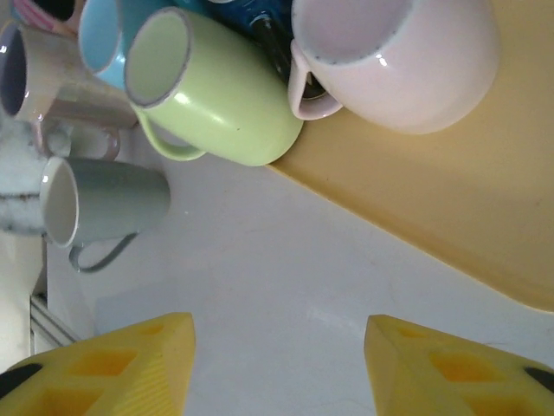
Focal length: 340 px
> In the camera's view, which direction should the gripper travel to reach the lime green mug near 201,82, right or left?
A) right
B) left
B
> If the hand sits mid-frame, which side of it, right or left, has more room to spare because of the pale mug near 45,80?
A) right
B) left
A
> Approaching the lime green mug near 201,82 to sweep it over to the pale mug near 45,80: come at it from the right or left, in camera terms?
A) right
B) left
A
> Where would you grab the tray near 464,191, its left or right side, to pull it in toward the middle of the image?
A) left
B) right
A
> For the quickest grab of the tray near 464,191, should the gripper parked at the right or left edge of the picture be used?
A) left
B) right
B
